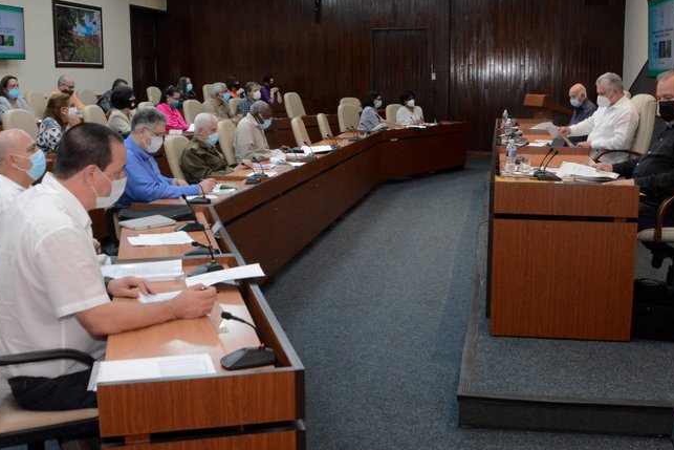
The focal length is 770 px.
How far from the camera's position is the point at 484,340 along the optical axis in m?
3.60

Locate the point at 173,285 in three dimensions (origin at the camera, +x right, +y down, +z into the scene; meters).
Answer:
(-0.52, 0.19, 2.42)

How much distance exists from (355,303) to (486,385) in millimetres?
1567

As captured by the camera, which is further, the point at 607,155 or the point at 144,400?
the point at 607,155

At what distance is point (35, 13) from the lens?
388 inches

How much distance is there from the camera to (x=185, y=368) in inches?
68.6

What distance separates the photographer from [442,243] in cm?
613

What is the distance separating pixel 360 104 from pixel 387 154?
2593mm

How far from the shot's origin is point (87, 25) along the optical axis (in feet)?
36.2

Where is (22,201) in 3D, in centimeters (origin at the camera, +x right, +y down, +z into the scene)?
(-85, -6, 206)

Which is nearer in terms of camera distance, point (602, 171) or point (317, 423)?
point (317, 423)

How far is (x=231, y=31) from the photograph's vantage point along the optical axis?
1345 centimetres

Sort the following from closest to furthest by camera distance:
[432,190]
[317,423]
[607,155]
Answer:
[317,423]
[607,155]
[432,190]

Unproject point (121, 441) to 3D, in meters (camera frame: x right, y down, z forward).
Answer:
(-0.47, 0.47, 1.67)

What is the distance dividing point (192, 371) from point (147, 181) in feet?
8.64

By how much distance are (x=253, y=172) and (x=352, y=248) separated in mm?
1183

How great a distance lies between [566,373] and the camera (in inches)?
126

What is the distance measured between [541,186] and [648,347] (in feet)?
2.83

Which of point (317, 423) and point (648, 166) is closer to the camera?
point (317, 423)

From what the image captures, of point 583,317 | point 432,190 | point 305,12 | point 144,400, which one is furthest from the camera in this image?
point 305,12

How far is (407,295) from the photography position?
186 inches

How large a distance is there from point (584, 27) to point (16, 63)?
8.22 meters

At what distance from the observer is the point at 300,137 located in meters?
7.90
